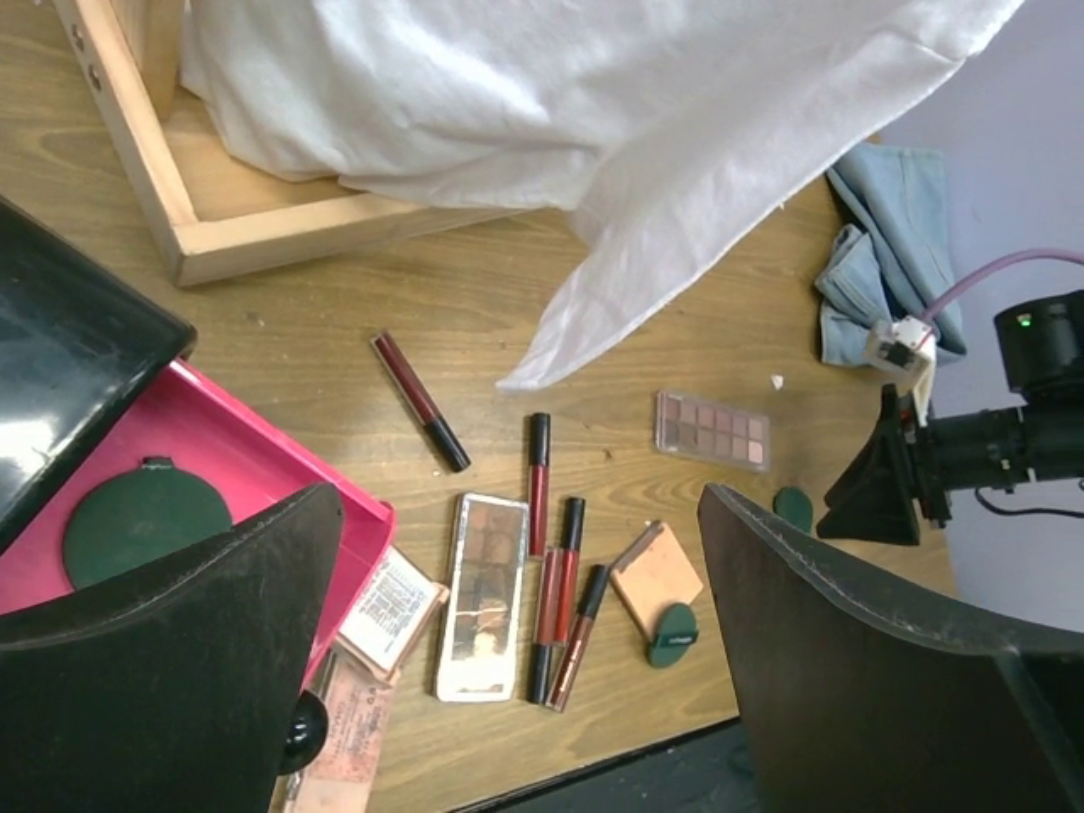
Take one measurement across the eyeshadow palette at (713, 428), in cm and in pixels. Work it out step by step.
True size ~ 5.0 cm
Edge pixels: (707, 459), (718, 404)
Apparent size = sqrt((718 - 707)**2 + (459 - 404)**2) = 56 px
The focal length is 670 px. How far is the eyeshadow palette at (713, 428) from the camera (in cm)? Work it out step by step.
Depth = focal length * true size / apparent size = 670 * 5.0 / 56 = 59.8 cm
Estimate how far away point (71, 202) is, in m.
0.350
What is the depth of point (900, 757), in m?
0.066
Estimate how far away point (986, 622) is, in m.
0.072
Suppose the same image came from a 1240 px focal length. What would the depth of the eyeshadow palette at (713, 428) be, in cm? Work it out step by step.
Depth = focal length * true size / apparent size = 1240 * 5.0 / 56 = 110.7 cm
